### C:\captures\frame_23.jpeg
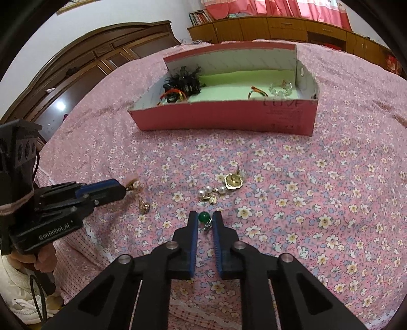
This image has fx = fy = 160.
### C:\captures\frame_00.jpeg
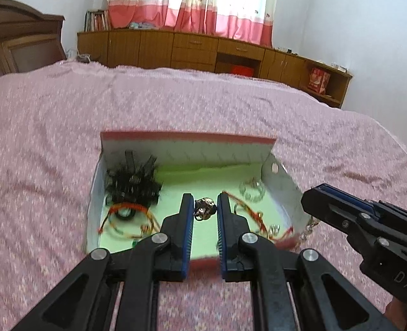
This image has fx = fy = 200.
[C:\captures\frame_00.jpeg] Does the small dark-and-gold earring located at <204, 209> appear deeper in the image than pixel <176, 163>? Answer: No
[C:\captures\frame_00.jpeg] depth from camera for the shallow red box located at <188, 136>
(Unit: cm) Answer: Roughly 27.9cm
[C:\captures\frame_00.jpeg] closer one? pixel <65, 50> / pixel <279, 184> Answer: Pixel <279, 184>
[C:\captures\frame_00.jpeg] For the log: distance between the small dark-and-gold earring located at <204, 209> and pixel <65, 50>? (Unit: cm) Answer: Roughly 208.3cm
